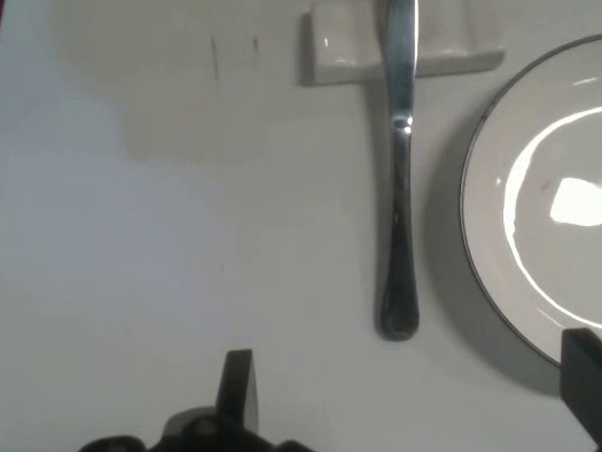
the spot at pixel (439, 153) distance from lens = 38.4cm
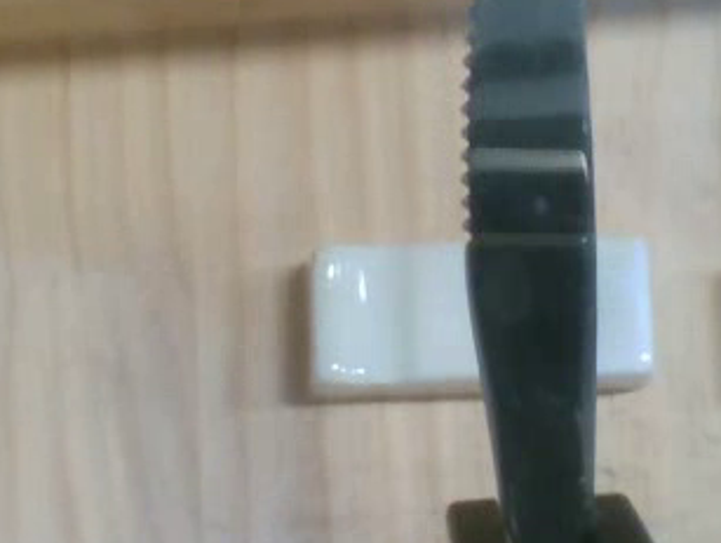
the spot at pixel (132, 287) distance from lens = 32.5cm
